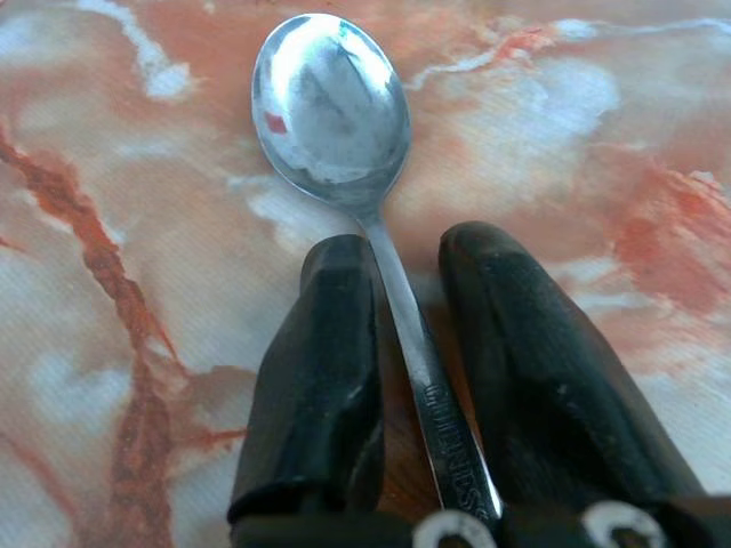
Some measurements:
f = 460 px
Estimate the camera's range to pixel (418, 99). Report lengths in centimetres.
13.7 centimetres
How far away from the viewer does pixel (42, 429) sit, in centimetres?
8.9 centimetres
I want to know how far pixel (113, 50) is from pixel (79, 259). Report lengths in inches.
3.4 inches
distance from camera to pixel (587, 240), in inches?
4.3 inches
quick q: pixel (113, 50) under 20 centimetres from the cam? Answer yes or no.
yes
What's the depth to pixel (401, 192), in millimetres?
121 millimetres
